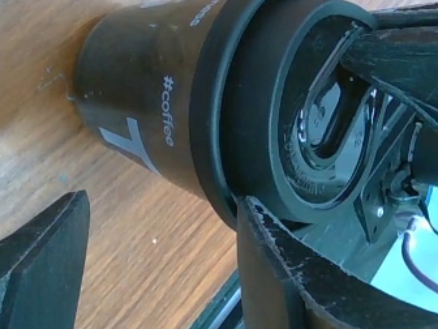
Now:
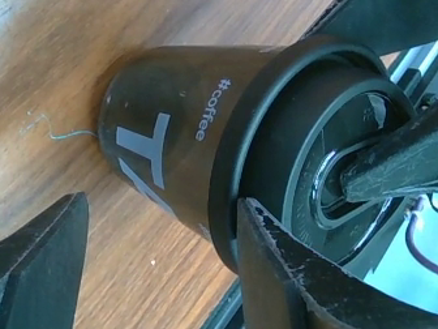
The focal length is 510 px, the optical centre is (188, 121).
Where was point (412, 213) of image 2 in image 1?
[405, 232]
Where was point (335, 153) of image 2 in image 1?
moved
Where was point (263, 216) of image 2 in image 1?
on the gripper
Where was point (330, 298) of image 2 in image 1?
on the gripper
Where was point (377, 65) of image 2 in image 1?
moved
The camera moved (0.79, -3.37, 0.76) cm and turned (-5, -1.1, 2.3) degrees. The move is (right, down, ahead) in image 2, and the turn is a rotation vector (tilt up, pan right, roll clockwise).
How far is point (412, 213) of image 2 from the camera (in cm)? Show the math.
In image 1: (405, 232)
Lens distortion: small
With the camera's turn undone = (405, 232) rotated by (5, 1.1, -2.3) degrees = (417, 178)
Shift in y = 178 - 213 = -35 px
Pixels from centre = 178 - 121 = 57 px
Depth = (focal length * move down - pixels from centre * move ahead) / shift = (510 * (-3.37) - 57 * 0.76) / (-35) = (-1718.7 - 43.32) / (-35) = -1762.02 / (-35) = 50.3 cm
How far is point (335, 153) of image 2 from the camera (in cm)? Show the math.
In image 1: it moved, so can't triangulate
Depth ≈ 15.7 cm
